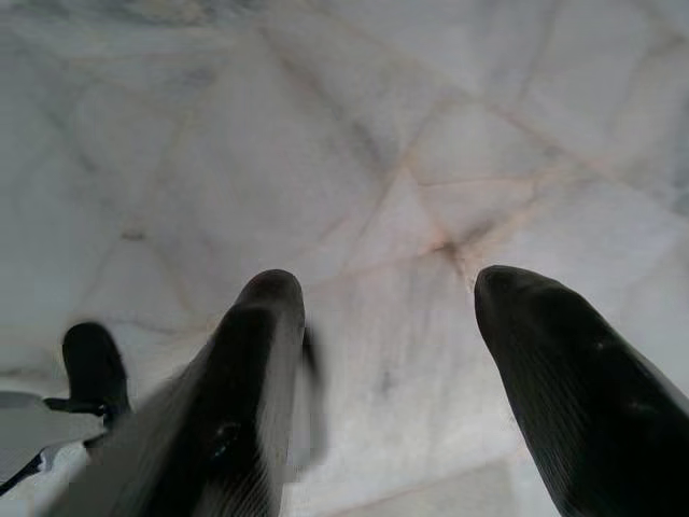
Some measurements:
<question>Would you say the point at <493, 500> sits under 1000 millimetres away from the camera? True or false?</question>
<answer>true</answer>
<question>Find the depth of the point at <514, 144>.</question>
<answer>roughly 673 millimetres</answer>
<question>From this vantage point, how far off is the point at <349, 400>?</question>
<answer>roughly 646 millimetres</answer>
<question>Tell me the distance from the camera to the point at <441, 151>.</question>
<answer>roughly 668 millimetres</answer>
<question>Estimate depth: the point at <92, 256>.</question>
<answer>roughly 639 millimetres</answer>
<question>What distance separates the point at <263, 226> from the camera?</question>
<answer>roughly 654 millimetres</answer>
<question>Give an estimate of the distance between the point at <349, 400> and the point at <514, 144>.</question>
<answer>roughly 466 millimetres</answer>
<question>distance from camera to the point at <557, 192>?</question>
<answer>roughly 669 millimetres</answer>
